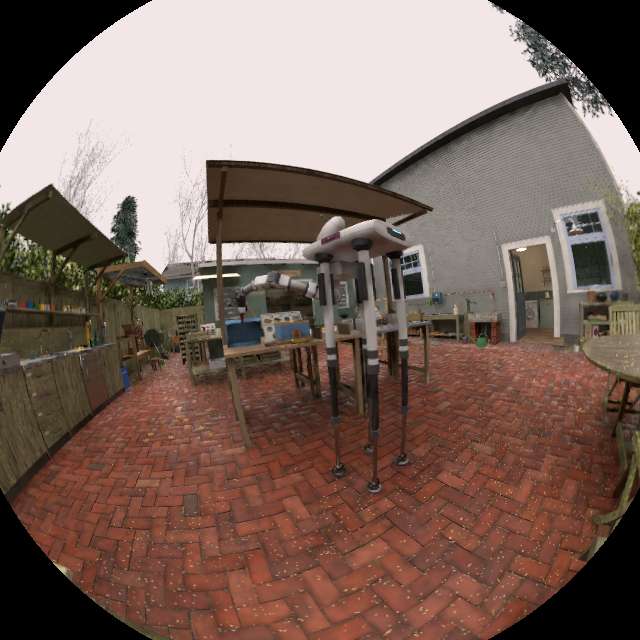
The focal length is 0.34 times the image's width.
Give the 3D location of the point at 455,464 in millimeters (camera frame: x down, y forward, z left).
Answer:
(939, 1001, -880)

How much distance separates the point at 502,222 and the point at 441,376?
4008 millimetres

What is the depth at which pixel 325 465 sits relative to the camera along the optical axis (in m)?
1.28

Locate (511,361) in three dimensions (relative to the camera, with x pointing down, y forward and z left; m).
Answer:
(0.670, 2.511, -3.092)

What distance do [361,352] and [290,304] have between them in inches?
326.70

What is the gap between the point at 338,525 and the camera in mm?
738

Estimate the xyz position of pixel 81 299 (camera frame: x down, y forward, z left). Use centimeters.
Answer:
(-36.4, 216.7, 423.5)

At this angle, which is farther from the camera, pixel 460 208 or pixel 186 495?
pixel 460 208

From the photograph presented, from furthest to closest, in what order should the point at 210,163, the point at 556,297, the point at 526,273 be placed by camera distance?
the point at 526,273, the point at 556,297, the point at 210,163

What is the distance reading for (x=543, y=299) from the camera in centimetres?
404.6

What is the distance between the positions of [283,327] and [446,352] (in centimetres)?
367.2

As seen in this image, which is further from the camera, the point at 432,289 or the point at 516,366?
the point at 432,289

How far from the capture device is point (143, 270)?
339.4 centimetres

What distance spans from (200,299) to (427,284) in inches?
408.23

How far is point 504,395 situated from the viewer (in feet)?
5.39

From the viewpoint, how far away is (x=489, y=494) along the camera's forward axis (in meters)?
0.64

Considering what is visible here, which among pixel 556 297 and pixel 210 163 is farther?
pixel 556 297

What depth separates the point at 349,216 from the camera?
2745 millimetres

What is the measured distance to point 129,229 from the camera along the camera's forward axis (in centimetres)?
1013.8

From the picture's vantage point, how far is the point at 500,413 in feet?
4.49

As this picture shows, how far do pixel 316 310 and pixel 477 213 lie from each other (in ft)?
18.60

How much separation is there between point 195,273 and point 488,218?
19612 mm

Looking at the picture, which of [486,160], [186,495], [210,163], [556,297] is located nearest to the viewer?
[186,495]
